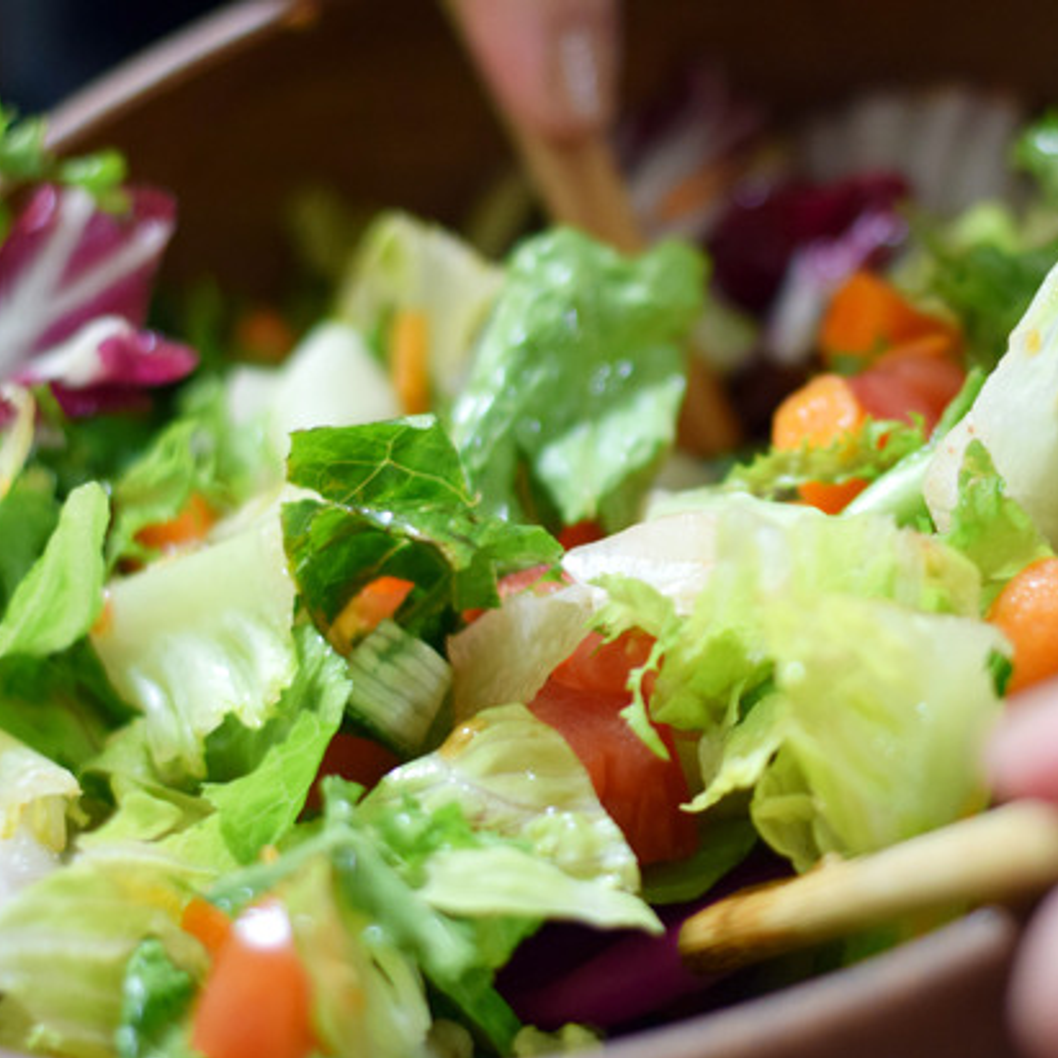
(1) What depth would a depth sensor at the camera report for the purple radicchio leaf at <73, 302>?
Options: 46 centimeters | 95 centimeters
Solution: 46 centimeters
